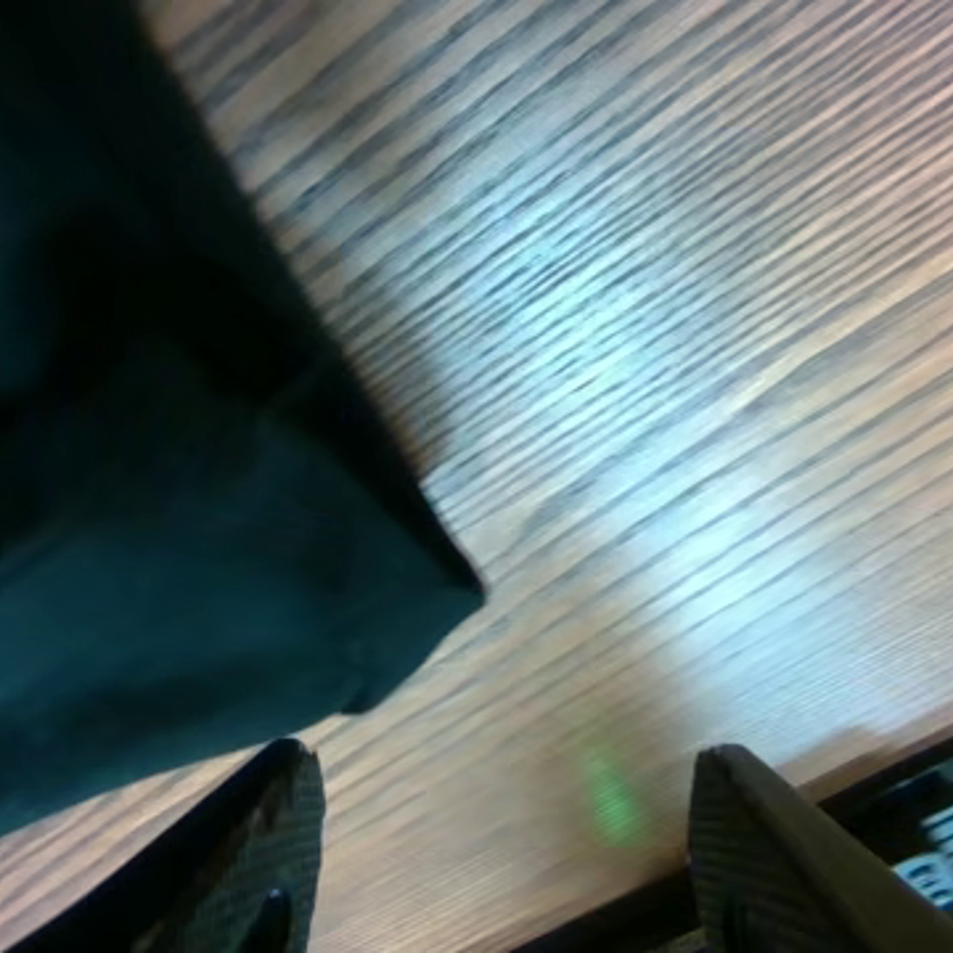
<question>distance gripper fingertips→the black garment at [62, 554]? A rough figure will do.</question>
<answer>About 8 centimeters.</answer>
